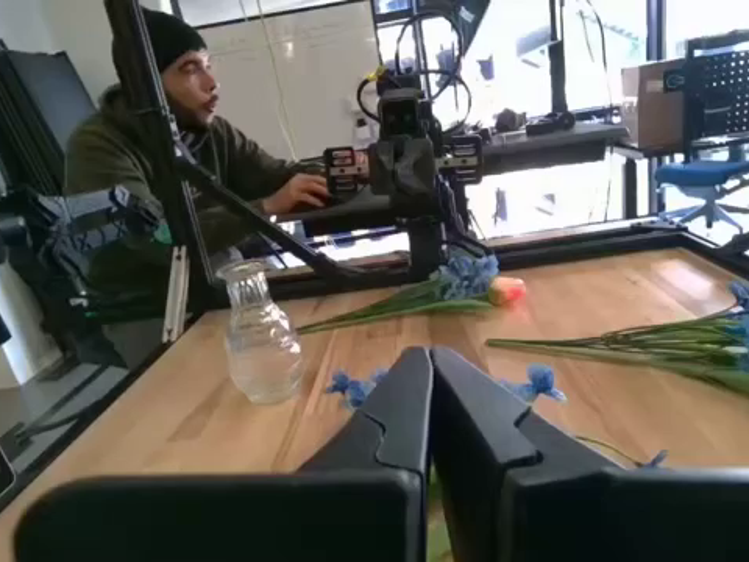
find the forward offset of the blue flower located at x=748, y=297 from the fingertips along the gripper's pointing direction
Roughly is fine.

0.30m.

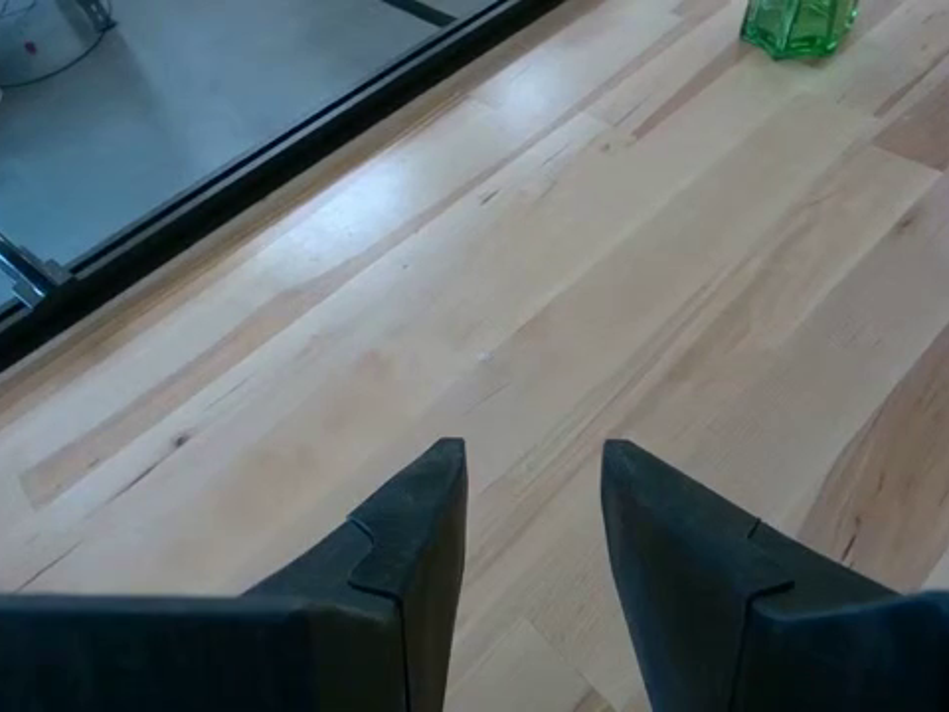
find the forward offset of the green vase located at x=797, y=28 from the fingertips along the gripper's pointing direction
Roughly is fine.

0.33m.

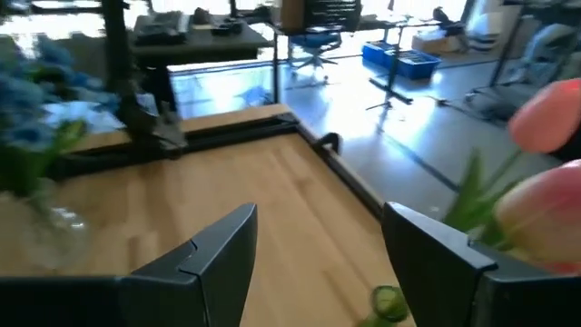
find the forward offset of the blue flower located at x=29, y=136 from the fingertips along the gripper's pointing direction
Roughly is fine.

0.19m.

